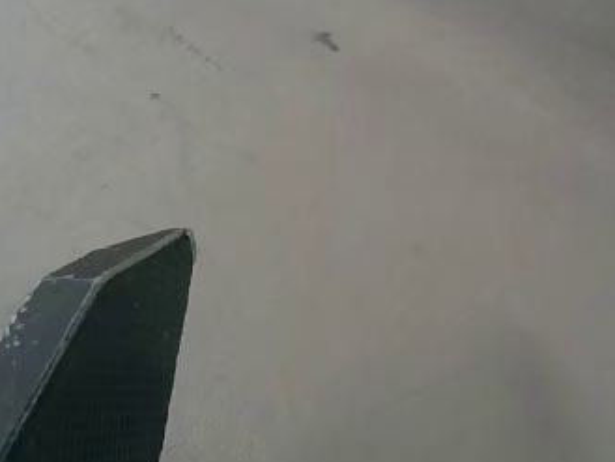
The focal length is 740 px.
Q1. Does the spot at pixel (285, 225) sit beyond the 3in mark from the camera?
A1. yes

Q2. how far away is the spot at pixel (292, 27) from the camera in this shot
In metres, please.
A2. That's 0.203m.

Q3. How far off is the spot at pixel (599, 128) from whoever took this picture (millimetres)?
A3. That's 200mm.

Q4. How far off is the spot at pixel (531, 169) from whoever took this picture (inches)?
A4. About 7.1in.

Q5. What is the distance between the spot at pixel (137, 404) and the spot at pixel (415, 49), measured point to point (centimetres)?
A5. Around 15.0cm.

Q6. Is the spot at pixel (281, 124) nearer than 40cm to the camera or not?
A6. yes

